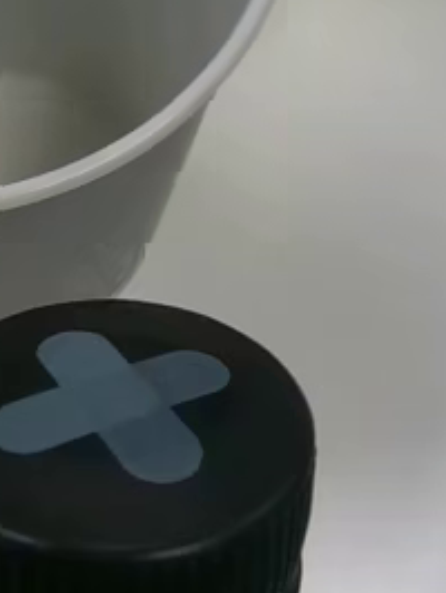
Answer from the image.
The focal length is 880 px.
Of the two, the surface at x=119, y=188 and the surface at x=72, y=1, which is closest to the camera? the surface at x=119, y=188
How far does the camera sit from the surface at x=224, y=248? No need to be exact. Say it as you would aloud. forty-seven centimetres
What distance is the surface at x=253, y=61 from the camera at? No need to be exact. Say it as you would aloud. fifty-one centimetres
Estimate the camera's range to the surface at x=377, y=324. No need to be exact. Say it as you would aloud. forty-seven centimetres
how far is the surface at x=72, y=1 from the surface at x=377, y=324 in real life
No need to be exact. Say it as you would aloud. twenty-two centimetres
camera to the surface at x=342, y=290 distance pls
No need to be exact. Say it as you would aloud. forty-eight centimetres
How far away from the viewer does the surface at x=105, y=94 sit? No need to be exact. Say it as you would aloud. forty-seven centimetres
